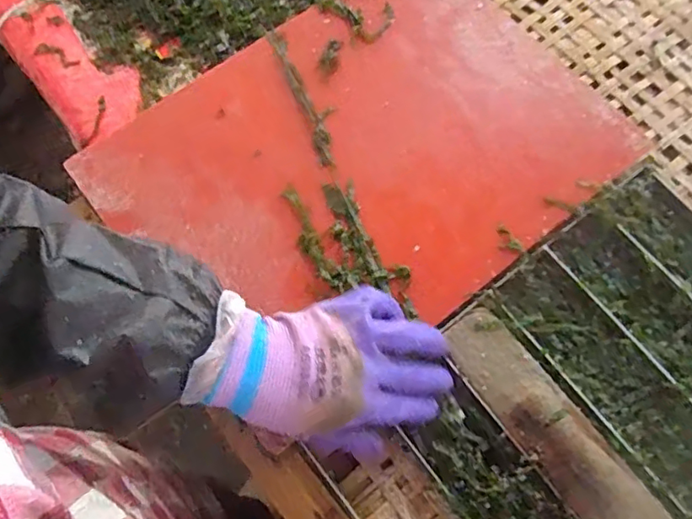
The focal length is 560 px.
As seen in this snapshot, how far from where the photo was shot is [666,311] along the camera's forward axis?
1.401ft

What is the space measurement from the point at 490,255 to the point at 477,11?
241 millimetres

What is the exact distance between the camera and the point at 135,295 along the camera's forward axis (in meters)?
0.33

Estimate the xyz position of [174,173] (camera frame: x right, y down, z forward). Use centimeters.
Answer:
(-14.2, -7.1, 46.2)

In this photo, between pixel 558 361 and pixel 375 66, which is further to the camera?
pixel 375 66

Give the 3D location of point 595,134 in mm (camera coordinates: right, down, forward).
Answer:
(209, -105, 469)

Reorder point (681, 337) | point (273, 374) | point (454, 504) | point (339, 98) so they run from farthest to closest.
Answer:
point (339, 98)
point (681, 337)
point (454, 504)
point (273, 374)

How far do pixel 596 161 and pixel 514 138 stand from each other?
69 millimetres

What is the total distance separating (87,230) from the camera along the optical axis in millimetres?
320

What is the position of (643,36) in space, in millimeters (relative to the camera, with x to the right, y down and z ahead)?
(284, -213, 537)

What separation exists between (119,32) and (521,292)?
539 millimetres

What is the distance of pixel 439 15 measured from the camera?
51.4 centimetres

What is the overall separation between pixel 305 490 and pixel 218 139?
286 mm

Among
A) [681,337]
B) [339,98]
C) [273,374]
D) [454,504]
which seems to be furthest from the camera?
[339,98]

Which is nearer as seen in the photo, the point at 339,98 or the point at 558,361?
the point at 558,361

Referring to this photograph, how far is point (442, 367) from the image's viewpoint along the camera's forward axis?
399 millimetres

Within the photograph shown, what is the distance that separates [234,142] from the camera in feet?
1.54

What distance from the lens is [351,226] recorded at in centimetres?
43.9

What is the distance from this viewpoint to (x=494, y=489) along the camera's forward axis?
38.2 cm

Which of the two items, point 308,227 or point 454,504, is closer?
point 454,504

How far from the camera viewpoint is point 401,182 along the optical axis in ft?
1.49

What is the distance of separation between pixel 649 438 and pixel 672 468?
24mm

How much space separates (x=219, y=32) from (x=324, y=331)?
1.429ft
